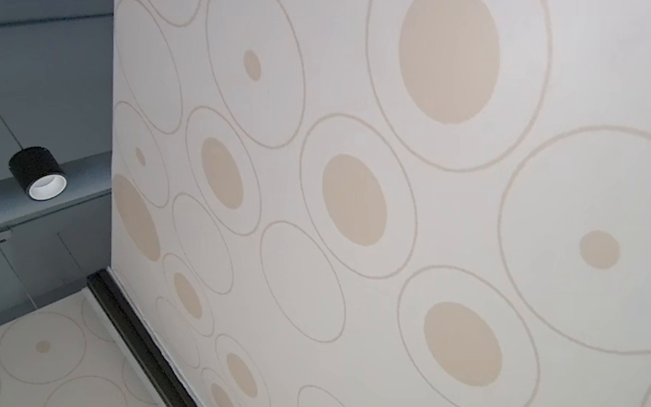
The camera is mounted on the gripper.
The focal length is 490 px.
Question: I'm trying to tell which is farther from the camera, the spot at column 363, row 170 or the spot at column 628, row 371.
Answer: My answer is the spot at column 363, row 170.

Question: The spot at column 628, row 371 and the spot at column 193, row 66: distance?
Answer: I get 36.3 cm.

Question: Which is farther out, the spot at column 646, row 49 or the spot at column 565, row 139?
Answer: the spot at column 565, row 139

